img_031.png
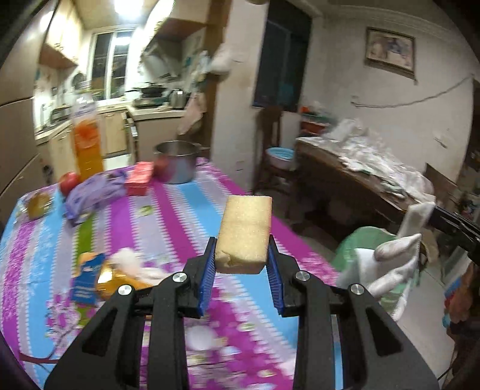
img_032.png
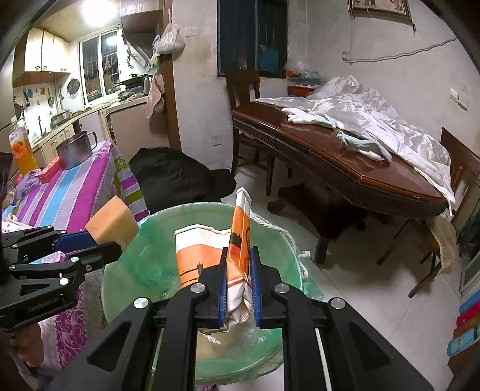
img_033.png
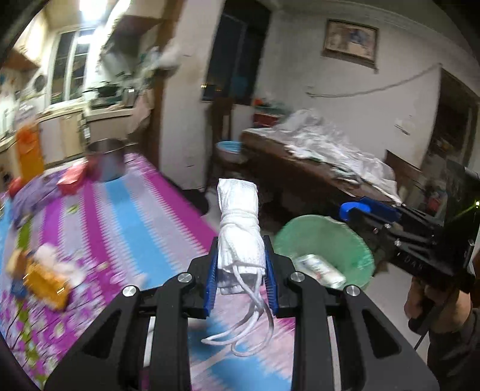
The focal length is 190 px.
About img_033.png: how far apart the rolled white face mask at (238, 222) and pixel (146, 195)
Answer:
37.6 centimeters
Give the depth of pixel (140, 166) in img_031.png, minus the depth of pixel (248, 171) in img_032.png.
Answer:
-128.9 centimeters
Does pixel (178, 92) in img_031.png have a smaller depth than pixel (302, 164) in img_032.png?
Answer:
no
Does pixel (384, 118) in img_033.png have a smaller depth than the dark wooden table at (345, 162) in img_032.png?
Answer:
no
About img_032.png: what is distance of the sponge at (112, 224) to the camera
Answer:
13.1 centimeters
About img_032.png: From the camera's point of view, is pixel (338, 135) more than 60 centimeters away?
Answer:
no
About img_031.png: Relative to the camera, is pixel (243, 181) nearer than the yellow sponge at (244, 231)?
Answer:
no
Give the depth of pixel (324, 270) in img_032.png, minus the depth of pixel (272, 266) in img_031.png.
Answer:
84.2 centimeters
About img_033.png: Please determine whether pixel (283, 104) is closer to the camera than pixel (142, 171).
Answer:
no
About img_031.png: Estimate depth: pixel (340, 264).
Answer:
38.0 centimeters
